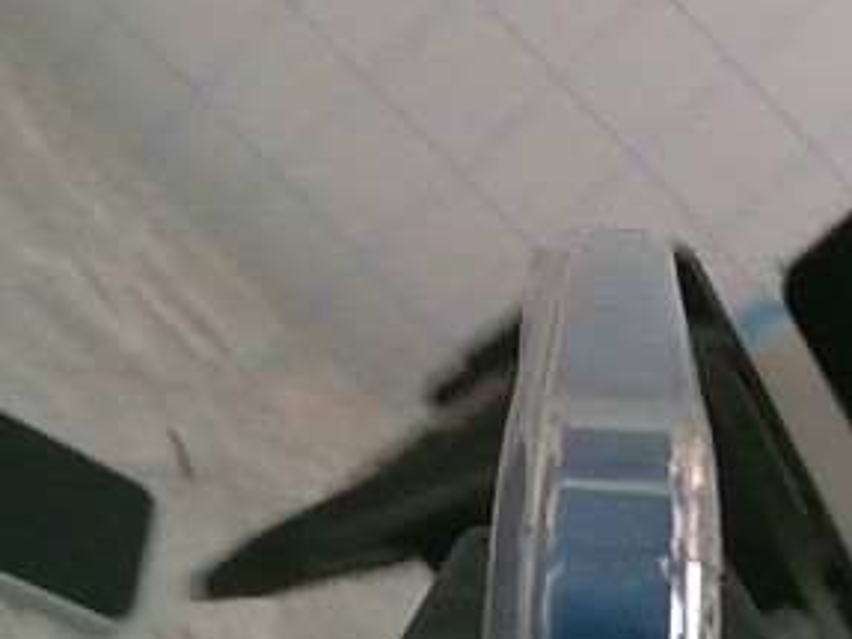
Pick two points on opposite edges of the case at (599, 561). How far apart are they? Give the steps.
True size ~ 1.3 cm
Opposite edges: (488, 561), (722, 561)
Size in the image = 722 - 488 = 234 px
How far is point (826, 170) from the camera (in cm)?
69.0
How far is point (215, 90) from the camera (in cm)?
72.6
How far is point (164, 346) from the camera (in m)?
0.586
